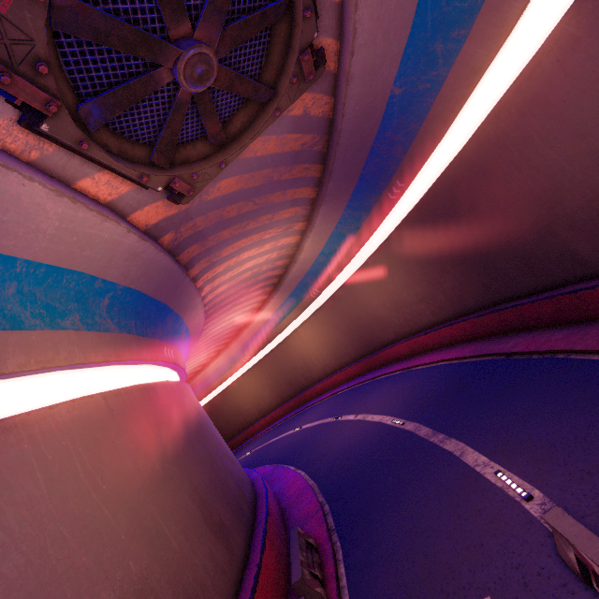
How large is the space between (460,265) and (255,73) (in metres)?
12.5

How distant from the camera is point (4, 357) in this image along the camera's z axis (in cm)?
596

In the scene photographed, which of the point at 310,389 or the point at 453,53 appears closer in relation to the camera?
the point at 453,53

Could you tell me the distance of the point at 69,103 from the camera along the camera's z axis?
5.43 meters

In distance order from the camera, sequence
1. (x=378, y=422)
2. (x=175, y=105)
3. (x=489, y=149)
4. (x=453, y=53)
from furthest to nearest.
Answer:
(x=378, y=422) > (x=489, y=149) > (x=453, y=53) > (x=175, y=105)

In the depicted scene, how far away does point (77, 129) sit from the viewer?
17.7 ft

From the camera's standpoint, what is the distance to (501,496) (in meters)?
6.86

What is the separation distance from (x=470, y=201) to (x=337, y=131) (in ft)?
20.1

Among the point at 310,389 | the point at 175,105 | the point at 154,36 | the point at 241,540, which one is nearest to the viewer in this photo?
the point at 154,36

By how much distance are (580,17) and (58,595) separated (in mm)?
14585

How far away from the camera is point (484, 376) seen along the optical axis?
12391 mm

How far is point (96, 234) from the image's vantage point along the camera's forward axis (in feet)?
25.1

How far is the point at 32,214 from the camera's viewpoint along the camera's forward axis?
6.05m

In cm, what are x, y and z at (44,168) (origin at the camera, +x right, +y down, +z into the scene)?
(-533, -275, 626)

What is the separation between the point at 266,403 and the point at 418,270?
29.6m

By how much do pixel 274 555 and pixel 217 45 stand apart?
1360cm

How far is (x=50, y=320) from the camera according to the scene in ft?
23.3

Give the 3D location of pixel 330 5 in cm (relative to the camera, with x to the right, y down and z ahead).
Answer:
(77, -727, 740)

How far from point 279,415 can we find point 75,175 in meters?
36.5

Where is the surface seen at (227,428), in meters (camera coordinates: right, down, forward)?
(-10.33, 18.57, 43.22)

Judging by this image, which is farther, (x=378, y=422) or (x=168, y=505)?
(x=378, y=422)

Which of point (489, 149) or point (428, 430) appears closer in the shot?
point (489, 149)

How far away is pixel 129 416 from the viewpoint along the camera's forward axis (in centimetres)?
855
